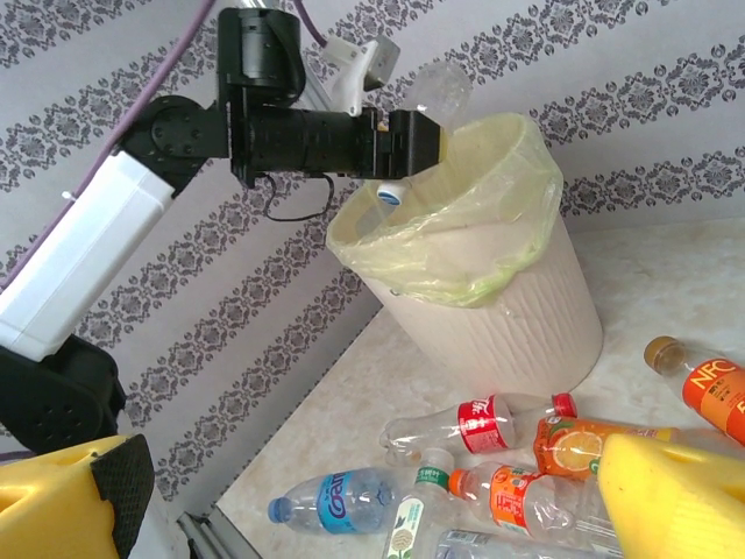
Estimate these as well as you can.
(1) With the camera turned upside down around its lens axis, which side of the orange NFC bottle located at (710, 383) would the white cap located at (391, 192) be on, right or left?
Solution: right
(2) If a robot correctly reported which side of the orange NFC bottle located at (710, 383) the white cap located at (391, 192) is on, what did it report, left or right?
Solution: left
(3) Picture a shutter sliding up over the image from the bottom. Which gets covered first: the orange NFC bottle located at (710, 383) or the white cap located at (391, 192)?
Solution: the orange NFC bottle
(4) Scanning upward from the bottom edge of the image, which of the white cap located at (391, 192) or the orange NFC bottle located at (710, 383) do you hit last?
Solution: the white cap
